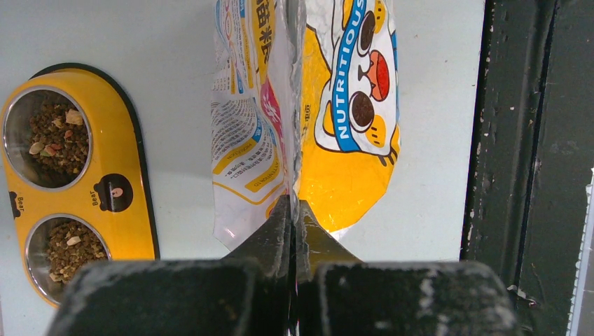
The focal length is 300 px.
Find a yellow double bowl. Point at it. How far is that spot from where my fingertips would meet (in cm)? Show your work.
Where the fingertips would meet: at (294, 204), depth ≈ 14.9 cm
Yellow double bowl: at (50, 202), depth ≈ 40.5 cm
Ahead = object depth - fingertip depth = 40.5 - 14.9 = 25.6 cm
Right of the fingertips ≈ -33.5 cm
Down from the fingertips ≈ 2.8 cm
Straight-line distance = √(ahead² + right² + down²) = √(25.6² + (-33.5)² + 2.8²) = 42.3 cm
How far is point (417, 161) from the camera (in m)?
0.364
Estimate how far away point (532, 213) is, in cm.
34.6
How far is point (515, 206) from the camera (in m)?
0.348
